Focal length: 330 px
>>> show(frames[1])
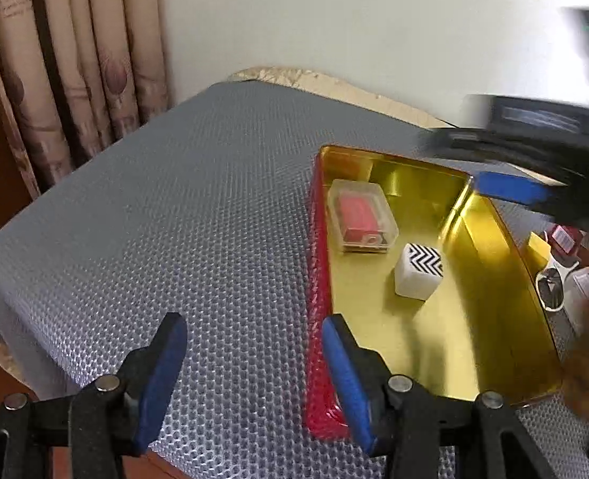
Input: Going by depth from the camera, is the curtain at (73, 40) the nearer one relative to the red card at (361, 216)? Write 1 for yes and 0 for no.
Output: 0
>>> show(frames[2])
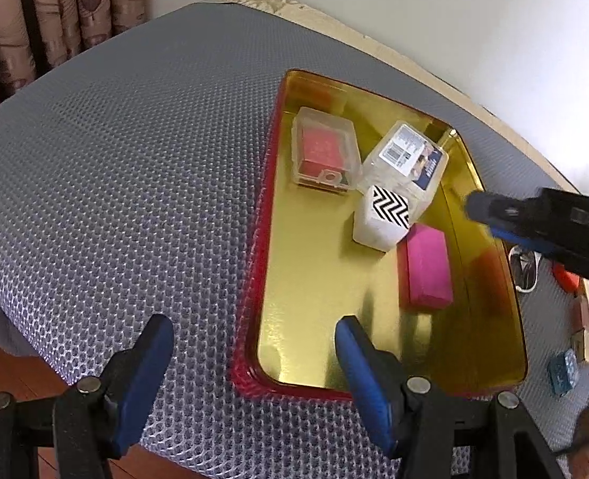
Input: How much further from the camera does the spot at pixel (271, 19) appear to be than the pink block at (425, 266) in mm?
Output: The front-to-back separation from the pink block at (425, 266) back to the spot at pixel (271, 19) is 206 millimetres.
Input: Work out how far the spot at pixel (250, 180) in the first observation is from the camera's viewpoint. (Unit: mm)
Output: From where the picture was taken, the spot at pixel (250, 180) in the first observation is about 326 millimetres away.
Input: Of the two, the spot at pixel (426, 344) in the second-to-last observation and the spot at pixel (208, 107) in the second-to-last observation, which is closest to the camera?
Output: Looking at the spot at pixel (426, 344) in the second-to-last observation and the spot at pixel (208, 107) in the second-to-last observation, the camera sits closer to the spot at pixel (426, 344) in the second-to-last observation.
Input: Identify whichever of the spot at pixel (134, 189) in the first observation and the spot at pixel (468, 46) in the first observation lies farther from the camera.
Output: Between the spot at pixel (134, 189) in the first observation and the spot at pixel (468, 46) in the first observation, the more distant from the lens is the spot at pixel (468, 46) in the first observation.
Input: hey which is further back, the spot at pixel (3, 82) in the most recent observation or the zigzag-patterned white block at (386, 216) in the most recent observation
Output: From the camera's viewpoint, the farther of the spot at pixel (3, 82) in the most recent observation and the zigzag-patterned white block at (386, 216) in the most recent observation is the spot at pixel (3, 82) in the most recent observation.
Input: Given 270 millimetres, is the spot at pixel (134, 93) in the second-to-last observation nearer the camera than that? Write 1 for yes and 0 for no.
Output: 0
